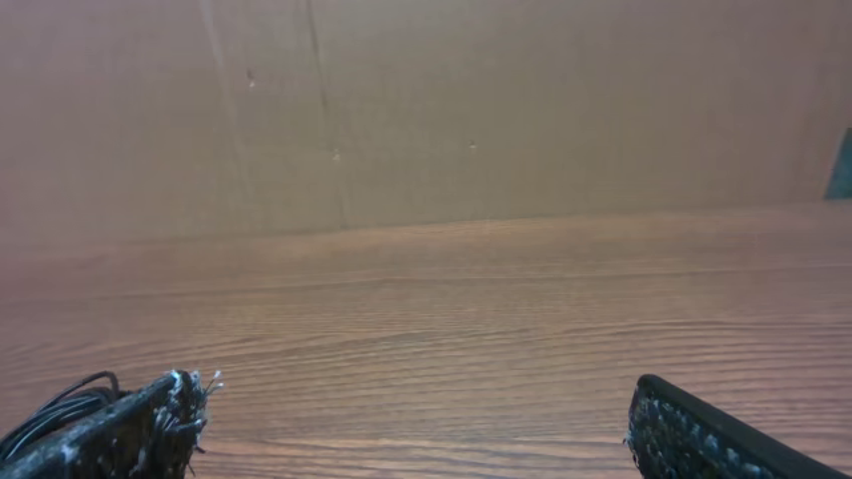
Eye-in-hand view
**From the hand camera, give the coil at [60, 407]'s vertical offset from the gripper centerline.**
down: 20.1 centimeters

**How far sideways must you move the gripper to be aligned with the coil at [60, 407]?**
left: 29.7 centimeters

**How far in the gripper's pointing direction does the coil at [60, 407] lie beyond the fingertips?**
18.7 centimeters

